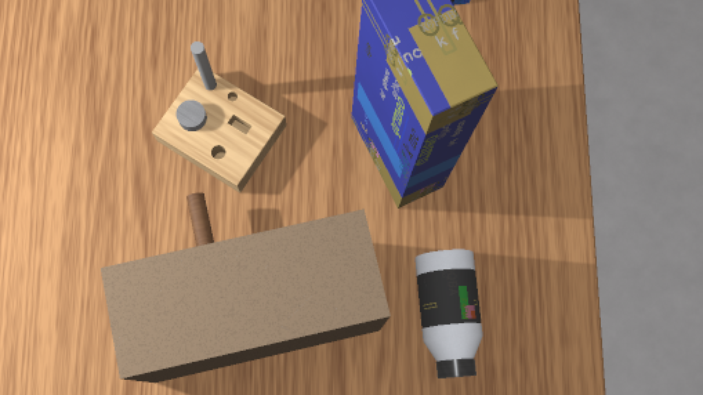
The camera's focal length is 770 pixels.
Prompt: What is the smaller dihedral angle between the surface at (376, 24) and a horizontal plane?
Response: 89°

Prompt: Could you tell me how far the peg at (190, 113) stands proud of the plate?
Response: 1 cm

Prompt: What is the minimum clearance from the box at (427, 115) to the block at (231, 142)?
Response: 6 cm

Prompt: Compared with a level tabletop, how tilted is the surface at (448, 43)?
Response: 0°

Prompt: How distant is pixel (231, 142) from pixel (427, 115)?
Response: 23 cm

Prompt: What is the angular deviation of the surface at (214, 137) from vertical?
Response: 90°

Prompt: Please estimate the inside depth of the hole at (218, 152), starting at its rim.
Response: 2 cm

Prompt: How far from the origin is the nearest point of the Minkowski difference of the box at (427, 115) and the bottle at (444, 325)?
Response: 5 cm

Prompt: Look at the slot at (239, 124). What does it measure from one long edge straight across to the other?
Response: 1 cm

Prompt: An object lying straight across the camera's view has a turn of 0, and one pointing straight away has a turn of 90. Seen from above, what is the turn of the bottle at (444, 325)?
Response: 85°

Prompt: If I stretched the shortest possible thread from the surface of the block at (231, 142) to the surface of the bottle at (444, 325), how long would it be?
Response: 15 cm

